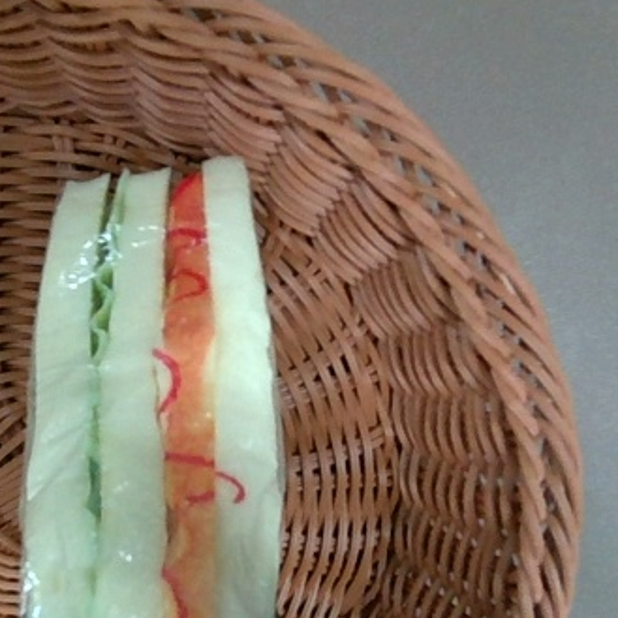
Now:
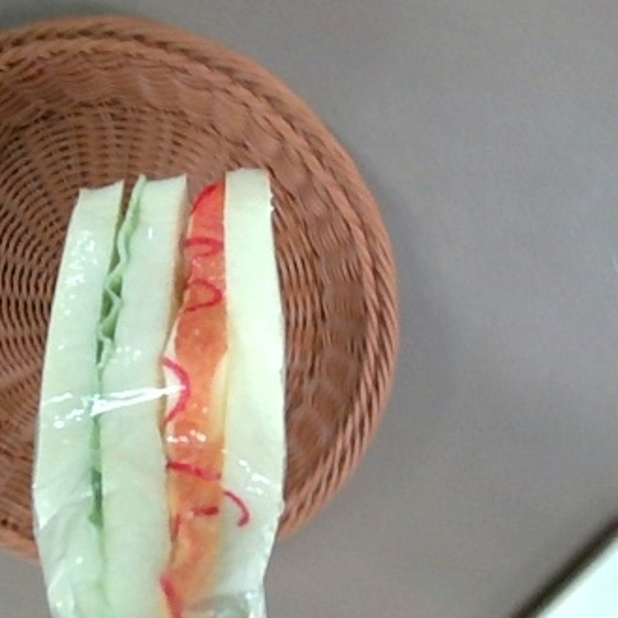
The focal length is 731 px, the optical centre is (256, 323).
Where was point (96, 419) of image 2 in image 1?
moved
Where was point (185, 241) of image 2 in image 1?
moved
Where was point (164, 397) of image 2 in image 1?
moved
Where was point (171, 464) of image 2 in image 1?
moved
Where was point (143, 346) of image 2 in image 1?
moved
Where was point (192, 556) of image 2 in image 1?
moved
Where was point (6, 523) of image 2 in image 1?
out of view
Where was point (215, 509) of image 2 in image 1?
moved
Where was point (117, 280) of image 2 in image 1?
moved
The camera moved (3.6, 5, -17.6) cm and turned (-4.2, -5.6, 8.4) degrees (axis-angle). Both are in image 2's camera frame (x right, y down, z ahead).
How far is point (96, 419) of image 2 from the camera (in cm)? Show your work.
Same point in image 1: it moved, so can't triangulate
Depth by eye ≈ 14.3 cm
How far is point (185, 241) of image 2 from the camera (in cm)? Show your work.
Same point in image 1: it moved, so can't triangulate
Depth by eye ≈ 16.5 cm
